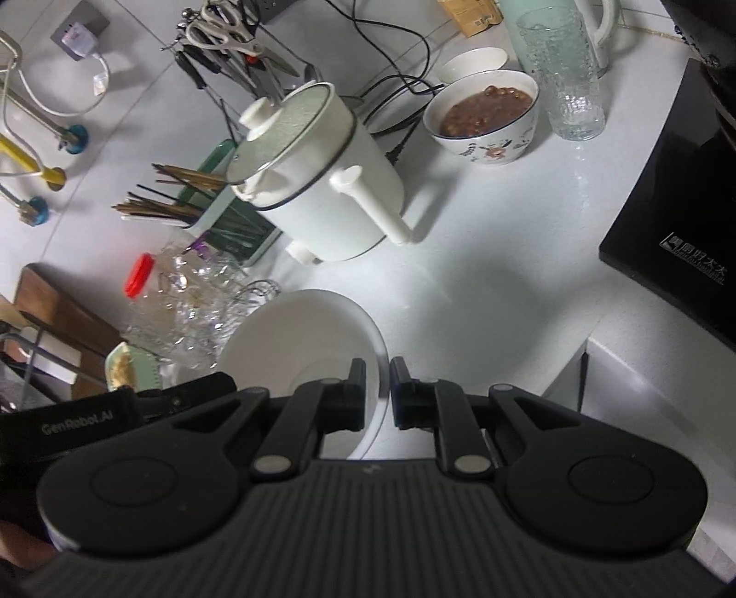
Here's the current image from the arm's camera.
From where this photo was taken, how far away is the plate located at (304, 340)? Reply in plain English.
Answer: The plate located at (304, 340) has a depth from the camera of 18.6 cm.
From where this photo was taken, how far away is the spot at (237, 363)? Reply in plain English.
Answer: The spot at (237, 363) has a depth from the camera of 17.9 cm.
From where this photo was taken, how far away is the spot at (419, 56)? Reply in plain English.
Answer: The spot at (419, 56) has a depth from the camera of 63.0 cm.
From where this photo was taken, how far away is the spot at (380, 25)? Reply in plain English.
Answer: The spot at (380, 25) has a depth from the camera of 55.2 cm.
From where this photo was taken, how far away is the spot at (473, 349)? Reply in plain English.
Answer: The spot at (473, 349) has a depth from the camera of 29.3 cm.
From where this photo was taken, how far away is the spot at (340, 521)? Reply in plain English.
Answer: The spot at (340, 521) has a depth from the camera of 4.2 cm.
